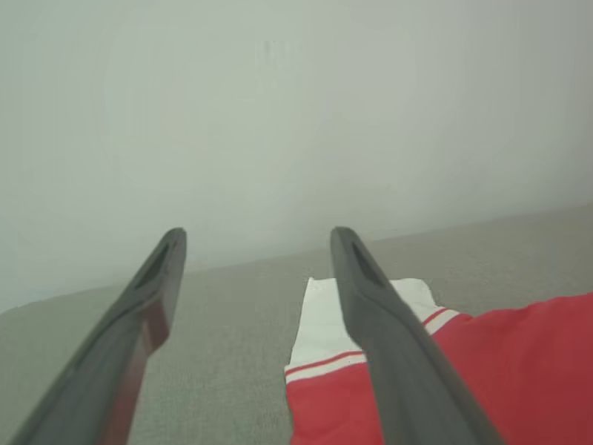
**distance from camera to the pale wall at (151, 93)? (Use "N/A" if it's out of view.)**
Maybe 480 millimetres.

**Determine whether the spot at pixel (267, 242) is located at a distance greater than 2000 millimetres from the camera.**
Nope.

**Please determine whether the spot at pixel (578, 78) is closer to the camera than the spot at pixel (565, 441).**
Nope.

